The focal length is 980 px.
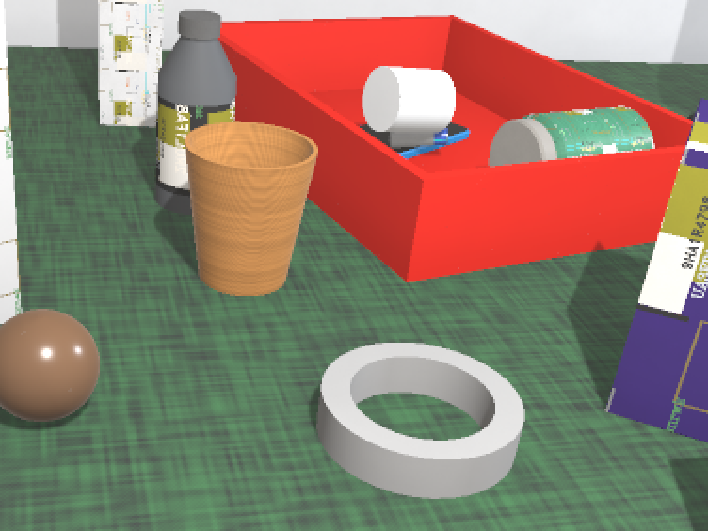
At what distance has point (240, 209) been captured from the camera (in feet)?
1.960

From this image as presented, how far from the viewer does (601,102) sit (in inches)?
35.63

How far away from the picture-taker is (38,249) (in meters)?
0.657

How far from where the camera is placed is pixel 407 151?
2.891ft

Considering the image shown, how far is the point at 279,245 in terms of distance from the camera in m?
0.623

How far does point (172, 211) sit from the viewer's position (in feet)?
2.416

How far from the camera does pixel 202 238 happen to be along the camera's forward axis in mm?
623

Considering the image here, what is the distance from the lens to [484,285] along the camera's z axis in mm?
688

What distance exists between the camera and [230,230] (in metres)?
0.606
